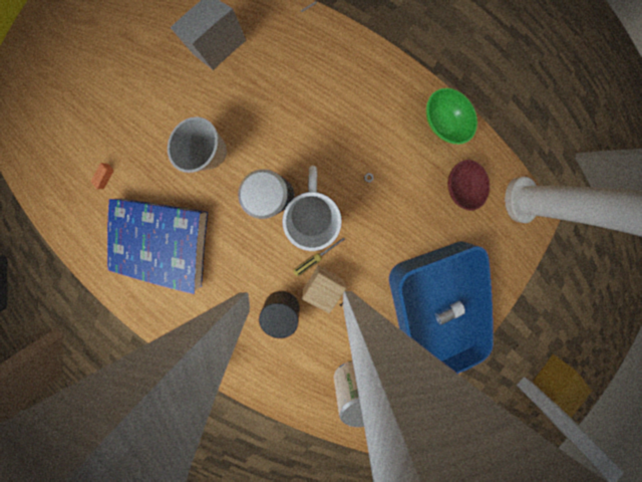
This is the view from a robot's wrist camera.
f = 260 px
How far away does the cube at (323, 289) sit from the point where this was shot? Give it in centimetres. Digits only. 37.7
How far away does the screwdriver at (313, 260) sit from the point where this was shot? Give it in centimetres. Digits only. 40.3
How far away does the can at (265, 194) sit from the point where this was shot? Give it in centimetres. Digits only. 26.6
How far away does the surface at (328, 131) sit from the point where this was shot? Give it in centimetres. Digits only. 38.5
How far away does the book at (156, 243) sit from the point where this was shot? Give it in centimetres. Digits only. 36.7
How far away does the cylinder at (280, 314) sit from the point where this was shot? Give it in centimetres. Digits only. 37.2
